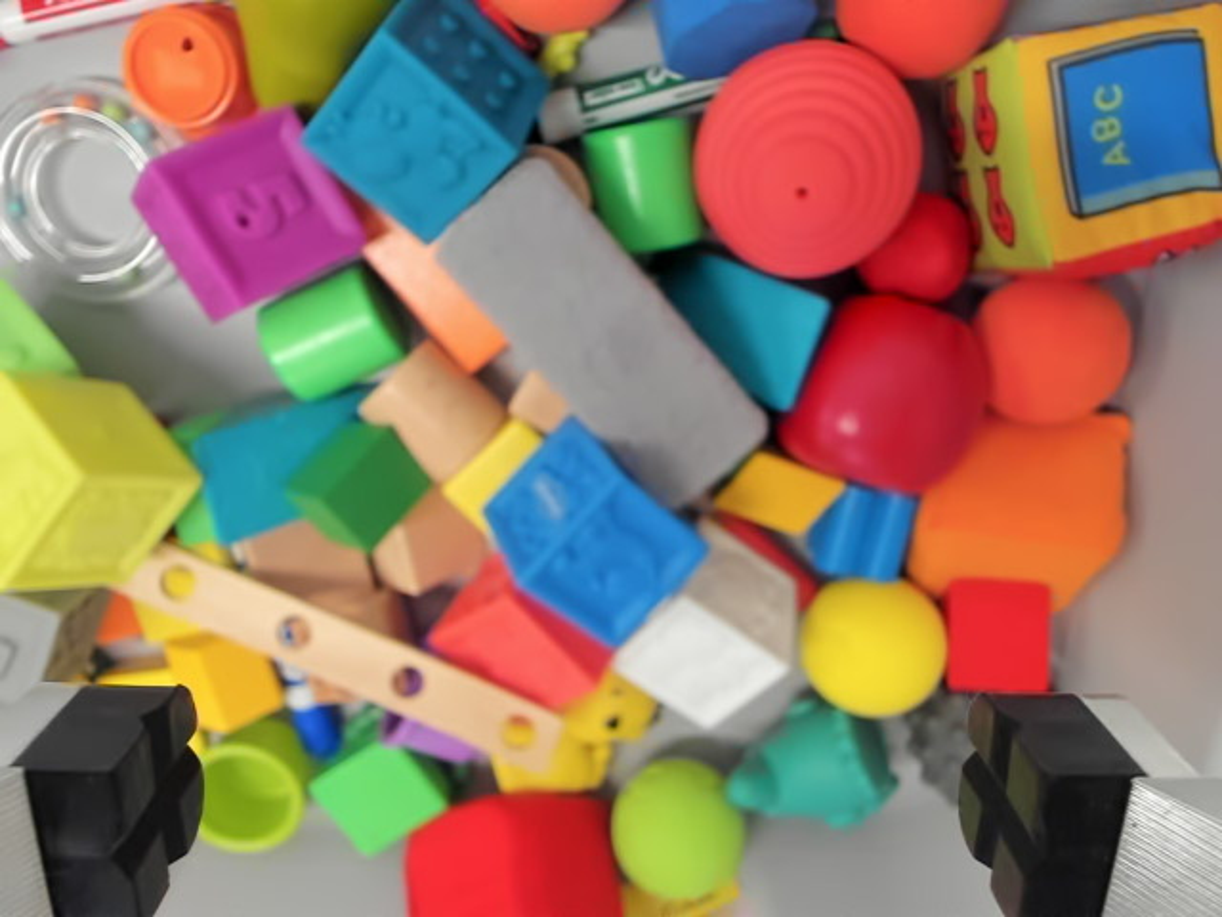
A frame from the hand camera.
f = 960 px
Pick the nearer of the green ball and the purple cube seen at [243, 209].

The purple cube.

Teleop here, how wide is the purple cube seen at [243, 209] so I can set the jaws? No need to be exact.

7 cm.

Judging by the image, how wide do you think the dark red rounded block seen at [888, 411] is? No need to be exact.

7 cm.

